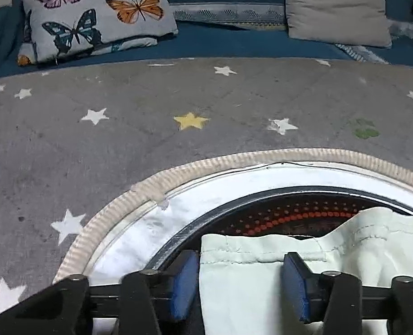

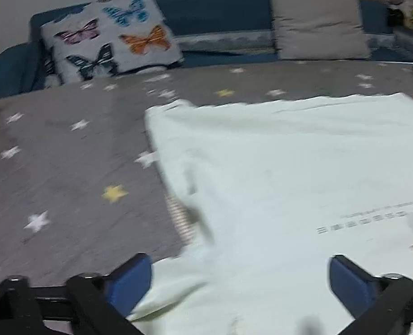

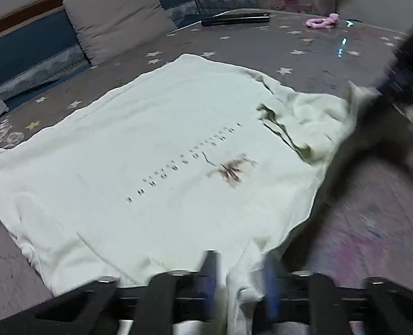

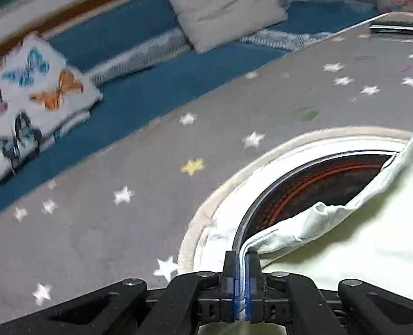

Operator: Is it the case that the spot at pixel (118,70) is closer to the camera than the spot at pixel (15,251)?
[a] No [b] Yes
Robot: a
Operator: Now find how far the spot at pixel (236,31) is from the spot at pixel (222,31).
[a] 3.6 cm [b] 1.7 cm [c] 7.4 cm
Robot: c
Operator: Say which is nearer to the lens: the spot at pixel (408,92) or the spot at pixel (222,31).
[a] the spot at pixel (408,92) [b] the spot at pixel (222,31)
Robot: a
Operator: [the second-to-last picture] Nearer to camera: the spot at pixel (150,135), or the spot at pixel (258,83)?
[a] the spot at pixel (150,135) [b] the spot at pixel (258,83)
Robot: a
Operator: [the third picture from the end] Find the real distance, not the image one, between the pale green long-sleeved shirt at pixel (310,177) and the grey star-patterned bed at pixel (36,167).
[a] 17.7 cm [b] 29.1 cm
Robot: b
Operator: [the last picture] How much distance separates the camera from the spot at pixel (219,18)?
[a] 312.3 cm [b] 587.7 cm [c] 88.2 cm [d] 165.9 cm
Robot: d
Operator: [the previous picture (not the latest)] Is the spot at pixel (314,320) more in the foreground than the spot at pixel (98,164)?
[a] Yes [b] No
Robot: a
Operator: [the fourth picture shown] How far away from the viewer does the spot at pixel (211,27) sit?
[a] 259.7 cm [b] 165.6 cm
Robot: b
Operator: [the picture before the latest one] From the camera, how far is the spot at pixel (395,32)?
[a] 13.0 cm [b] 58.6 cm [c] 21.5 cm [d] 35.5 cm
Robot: b
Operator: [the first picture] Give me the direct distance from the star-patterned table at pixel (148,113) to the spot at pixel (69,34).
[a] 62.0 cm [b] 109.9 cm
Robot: b
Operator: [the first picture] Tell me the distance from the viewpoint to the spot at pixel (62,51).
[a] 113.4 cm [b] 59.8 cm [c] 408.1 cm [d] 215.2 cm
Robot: a
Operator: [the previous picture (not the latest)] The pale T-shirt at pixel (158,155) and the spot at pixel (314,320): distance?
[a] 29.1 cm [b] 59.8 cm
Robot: a
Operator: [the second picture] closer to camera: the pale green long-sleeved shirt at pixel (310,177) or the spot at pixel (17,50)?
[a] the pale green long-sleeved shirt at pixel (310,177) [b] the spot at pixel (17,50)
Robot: a
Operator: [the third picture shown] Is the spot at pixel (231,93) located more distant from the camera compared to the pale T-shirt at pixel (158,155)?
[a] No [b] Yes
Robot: b
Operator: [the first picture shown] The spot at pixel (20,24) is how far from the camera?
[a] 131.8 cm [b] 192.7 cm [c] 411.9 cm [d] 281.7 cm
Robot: a
